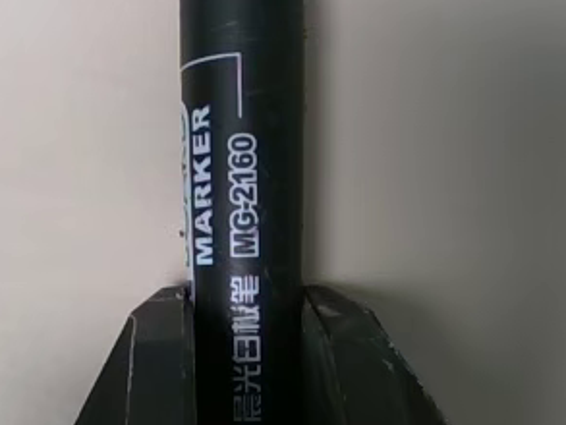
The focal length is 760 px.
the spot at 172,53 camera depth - 12.2 cm
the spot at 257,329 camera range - 10.9 cm
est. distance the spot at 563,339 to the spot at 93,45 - 8.6 cm
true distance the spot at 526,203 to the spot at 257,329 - 4.6 cm
